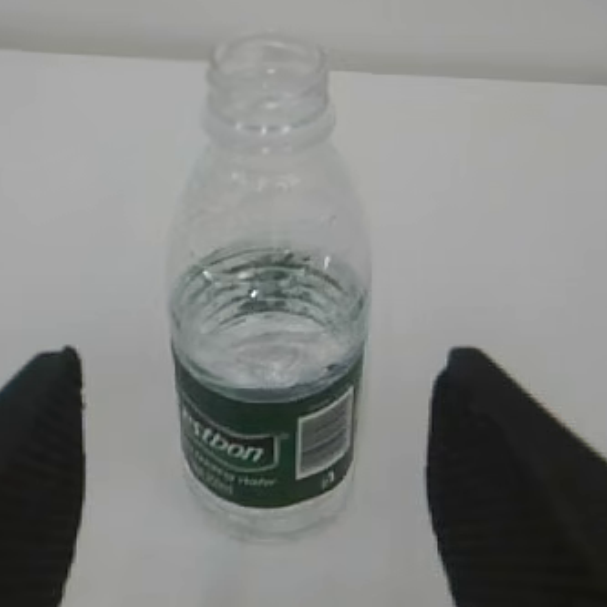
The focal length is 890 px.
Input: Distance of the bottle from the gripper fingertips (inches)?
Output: 4.3 inches
